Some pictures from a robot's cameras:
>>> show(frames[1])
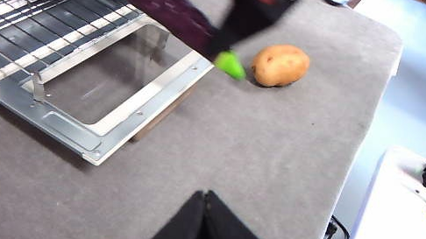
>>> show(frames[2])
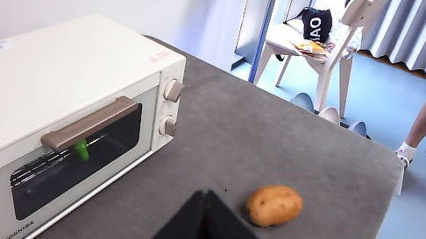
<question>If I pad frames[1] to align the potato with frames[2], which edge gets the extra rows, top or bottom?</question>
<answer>top</answer>
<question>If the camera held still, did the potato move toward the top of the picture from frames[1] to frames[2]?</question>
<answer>no</answer>
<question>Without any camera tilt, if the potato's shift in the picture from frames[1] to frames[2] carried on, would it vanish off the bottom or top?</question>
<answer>bottom</answer>
